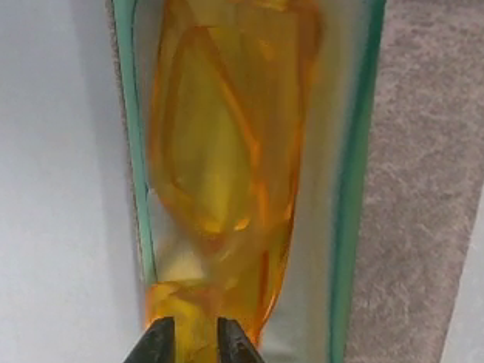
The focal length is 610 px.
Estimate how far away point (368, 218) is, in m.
0.095
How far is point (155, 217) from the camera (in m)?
0.176
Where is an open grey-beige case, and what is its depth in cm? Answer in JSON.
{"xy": [427, 183], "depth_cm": 8.9}
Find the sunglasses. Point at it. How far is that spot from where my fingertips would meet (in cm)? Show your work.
Where the fingertips would meet: at (192, 320), depth: about 14.9 cm
Sunglasses: at (226, 138), depth: about 15.3 cm
Ahead = object depth - fingertip depth = 15.3 - 14.9 = 0.4 cm
Right of the fingertips: about 0.8 cm
Down from the fingertips: about -4.6 cm
Total distance = sqrt(ahead^2 + right^2 + down^2) = sqrt(0.4^2 + 0.8^2 + (-4.6)^2) = 4.7 cm
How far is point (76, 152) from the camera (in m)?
0.185
